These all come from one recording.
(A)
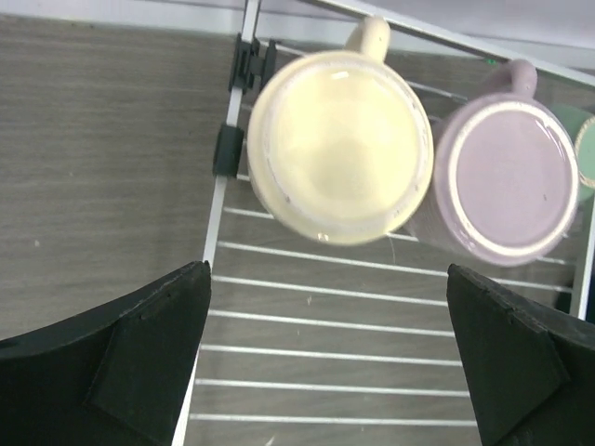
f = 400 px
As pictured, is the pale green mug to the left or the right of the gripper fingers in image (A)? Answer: right
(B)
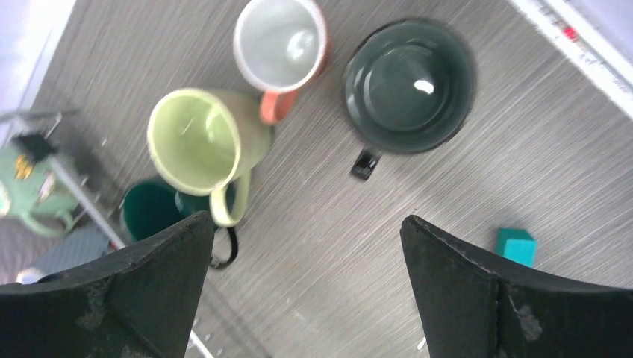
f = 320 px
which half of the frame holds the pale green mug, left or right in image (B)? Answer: left
